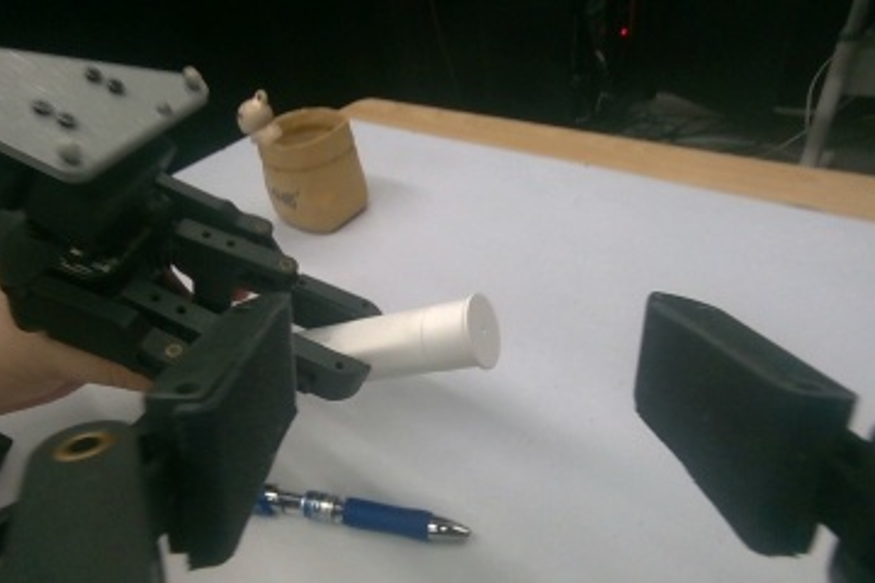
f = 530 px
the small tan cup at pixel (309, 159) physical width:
7 cm.
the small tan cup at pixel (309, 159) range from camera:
39 cm.
